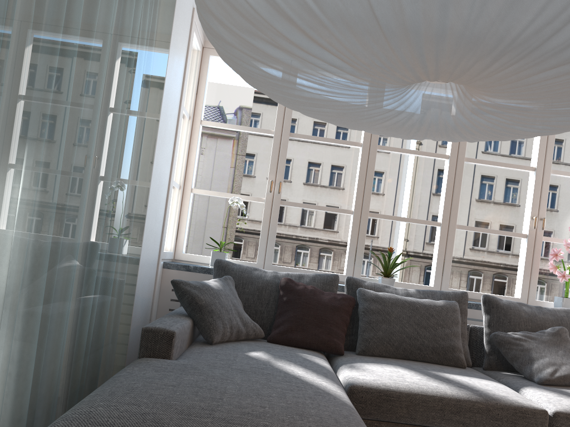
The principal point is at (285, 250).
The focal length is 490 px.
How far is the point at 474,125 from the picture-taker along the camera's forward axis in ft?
5.28

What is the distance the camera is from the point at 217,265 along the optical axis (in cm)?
318

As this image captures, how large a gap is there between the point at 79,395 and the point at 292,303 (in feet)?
4.27

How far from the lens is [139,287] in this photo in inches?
113

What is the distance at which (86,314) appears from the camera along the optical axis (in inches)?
81.3

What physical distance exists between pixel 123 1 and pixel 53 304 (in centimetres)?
125

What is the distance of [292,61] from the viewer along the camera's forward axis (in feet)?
4.38

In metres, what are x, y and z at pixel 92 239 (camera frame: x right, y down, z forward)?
(-0.79, -0.04, 2.02)

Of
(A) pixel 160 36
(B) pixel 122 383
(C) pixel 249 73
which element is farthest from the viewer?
(A) pixel 160 36

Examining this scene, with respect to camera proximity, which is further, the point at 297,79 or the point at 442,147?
the point at 442,147

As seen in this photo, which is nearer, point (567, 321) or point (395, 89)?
point (395, 89)

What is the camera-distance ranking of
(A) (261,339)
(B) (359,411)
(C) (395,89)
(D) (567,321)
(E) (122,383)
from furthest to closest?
(D) (567,321) > (A) (261,339) > (B) (359,411) > (E) (122,383) > (C) (395,89)

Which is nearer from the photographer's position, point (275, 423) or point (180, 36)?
point (275, 423)

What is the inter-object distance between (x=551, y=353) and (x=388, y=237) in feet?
179

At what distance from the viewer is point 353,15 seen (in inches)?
42.1

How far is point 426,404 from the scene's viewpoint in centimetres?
226

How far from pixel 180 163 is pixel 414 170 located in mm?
40800

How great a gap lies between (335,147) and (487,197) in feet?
59.9

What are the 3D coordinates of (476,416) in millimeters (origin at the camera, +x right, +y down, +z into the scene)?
(877, 761, 2258)

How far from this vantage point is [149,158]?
107 inches

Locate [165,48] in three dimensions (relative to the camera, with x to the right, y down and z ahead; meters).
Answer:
(-0.67, -1.13, 2.74)

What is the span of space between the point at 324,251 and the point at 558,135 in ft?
87.9

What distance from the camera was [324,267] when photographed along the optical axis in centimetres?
5844
